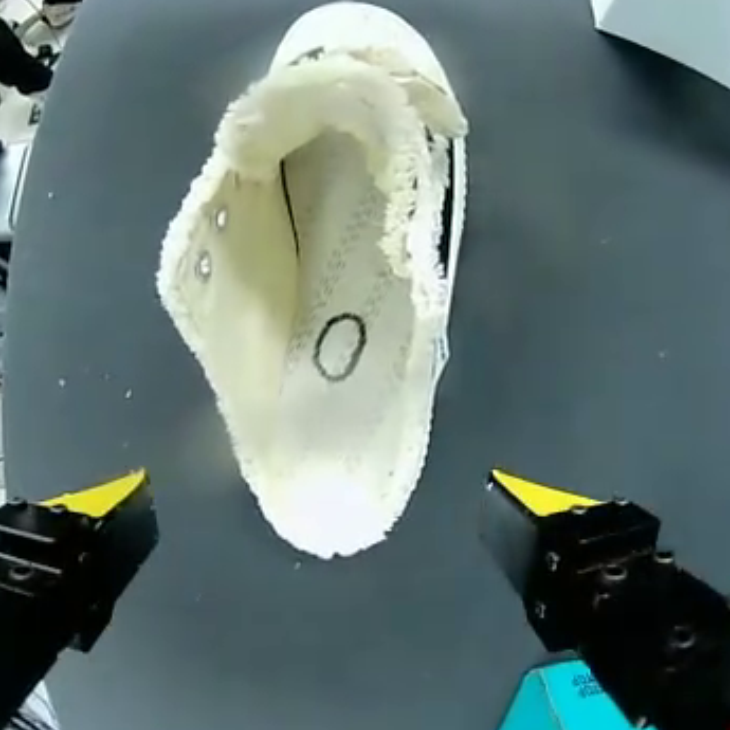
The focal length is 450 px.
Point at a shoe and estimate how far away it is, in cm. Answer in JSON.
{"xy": [320, 301], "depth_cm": 21.2}
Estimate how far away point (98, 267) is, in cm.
24.0
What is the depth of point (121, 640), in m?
0.234
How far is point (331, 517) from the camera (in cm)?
18.5
